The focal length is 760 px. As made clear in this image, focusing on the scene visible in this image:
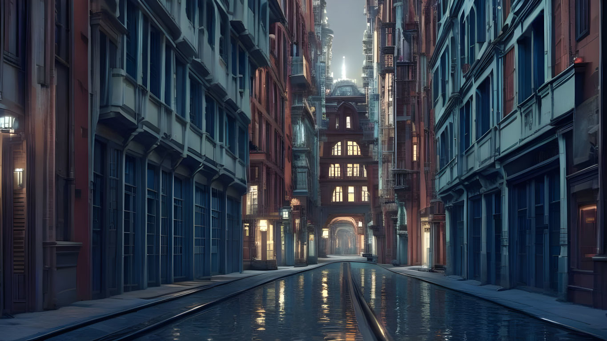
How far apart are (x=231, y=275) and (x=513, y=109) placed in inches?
667

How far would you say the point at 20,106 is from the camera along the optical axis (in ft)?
47.6

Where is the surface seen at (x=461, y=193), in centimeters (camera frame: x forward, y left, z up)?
(3406, -712, -103)

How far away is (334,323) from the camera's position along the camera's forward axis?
12.8m

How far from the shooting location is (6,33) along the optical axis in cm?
1430

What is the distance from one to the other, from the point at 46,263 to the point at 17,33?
4.55 meters

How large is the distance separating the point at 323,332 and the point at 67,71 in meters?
9.06

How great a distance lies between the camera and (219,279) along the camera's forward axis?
100.0 feet

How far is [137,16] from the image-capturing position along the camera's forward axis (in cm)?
2195

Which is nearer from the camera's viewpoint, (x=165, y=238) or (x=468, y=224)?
(x=165, y=238)

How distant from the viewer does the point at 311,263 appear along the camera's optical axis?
231 ft

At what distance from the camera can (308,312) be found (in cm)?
1488

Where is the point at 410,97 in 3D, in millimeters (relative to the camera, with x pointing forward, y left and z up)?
(58000, -8193, 5616)

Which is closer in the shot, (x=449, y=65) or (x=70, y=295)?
(x=70, y=295)

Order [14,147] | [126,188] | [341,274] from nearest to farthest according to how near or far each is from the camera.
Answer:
1. [14,147]
2. [126,188]
3. [341,274]

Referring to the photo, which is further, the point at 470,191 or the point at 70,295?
the point at 470,191

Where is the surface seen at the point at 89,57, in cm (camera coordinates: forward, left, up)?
(1798, 510, 270)

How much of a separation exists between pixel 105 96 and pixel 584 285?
1238cm

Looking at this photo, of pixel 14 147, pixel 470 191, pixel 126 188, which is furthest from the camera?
pixel 470 191

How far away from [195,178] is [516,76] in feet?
44.7

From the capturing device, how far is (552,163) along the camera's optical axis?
19.8m

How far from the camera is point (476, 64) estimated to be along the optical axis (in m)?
28.5

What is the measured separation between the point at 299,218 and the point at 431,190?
1923 centimetres
